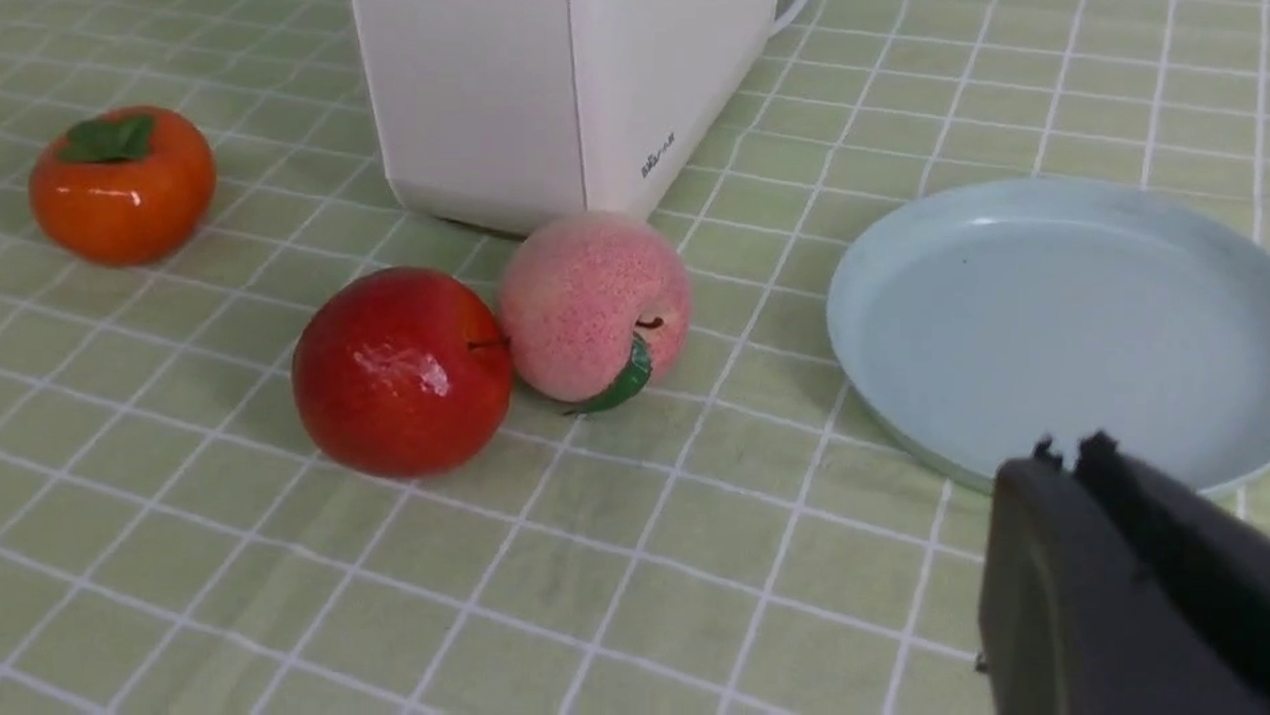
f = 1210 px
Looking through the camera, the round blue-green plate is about 20 inches away.
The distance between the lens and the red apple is 17 inches.
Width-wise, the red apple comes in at 3 inches.
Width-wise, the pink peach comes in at 3 inches.
